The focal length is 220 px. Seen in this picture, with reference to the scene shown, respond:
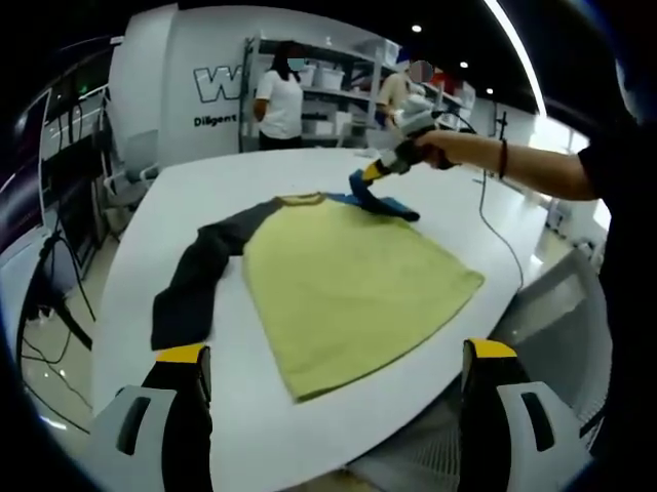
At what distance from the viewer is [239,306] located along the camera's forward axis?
0.251 meters

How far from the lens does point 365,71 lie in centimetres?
247.4

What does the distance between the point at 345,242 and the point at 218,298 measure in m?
0.235

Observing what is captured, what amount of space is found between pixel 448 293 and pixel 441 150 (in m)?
0.240

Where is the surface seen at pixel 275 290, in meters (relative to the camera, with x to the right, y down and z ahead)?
(-0.077, 0.060, 0.282)

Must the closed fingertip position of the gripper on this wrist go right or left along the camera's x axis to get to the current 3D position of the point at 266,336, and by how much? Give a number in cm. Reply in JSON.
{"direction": "left", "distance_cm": 7.2}

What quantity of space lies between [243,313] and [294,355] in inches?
3.33

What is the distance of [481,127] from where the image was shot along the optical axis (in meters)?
3.997

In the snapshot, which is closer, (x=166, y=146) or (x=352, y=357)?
(x=352, y=357)

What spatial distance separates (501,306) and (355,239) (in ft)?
0.988

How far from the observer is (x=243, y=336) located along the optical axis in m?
0.217

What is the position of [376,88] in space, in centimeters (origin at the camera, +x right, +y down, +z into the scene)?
(53.0, -193.2, 214.2)

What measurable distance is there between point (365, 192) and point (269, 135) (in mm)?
1340

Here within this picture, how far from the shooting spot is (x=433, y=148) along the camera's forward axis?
1.059 feet

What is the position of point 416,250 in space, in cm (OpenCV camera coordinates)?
(15.9, 0.9, 39.7)

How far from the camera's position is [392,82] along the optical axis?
139.8 centimetres

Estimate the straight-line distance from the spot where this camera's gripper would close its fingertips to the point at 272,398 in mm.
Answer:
116

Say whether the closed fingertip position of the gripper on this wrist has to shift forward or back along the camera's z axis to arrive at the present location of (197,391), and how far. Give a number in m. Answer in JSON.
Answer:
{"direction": "back", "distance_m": 0.062}

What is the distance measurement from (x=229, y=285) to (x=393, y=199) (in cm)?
48.1

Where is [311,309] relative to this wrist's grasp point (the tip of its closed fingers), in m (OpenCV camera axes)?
(-0.024, 0.029, 0.140)

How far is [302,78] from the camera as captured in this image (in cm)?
173.8

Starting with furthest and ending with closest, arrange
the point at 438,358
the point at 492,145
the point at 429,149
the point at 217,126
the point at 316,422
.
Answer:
1. the point at 217,126
2. the point at 429,149
3. the point at 492,145
4. the point at 438,358
5. the point at 316,422

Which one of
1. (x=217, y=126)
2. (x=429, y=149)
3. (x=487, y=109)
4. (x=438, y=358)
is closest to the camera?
(x=438, y=358)

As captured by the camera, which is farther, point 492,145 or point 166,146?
point 166,146

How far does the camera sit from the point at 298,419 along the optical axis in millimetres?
150

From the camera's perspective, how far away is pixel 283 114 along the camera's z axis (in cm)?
140.1

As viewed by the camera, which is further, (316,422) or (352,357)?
(352,357)
